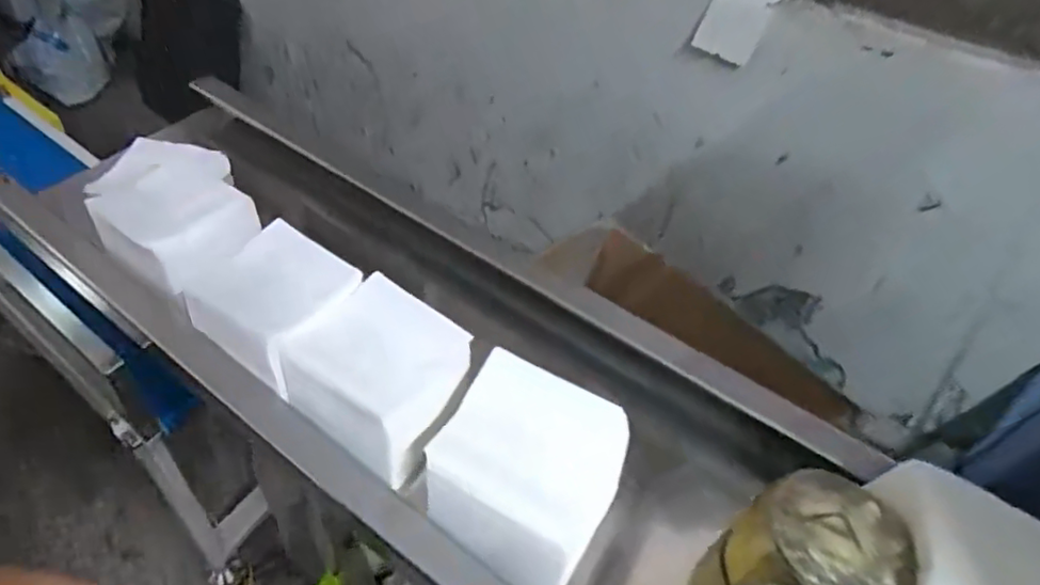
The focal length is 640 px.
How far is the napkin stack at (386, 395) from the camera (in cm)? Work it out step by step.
Endpoints: (293, 333), (432, 427)
Physical span ≈ 14.2 cm
Span in pixels = sqrt((432 - 293)^2 + (427 - 333)^2) = 168 px
Depth = focal length * physical span / span in pixels = 640 * 14.2 / 168 = 54.1 cm
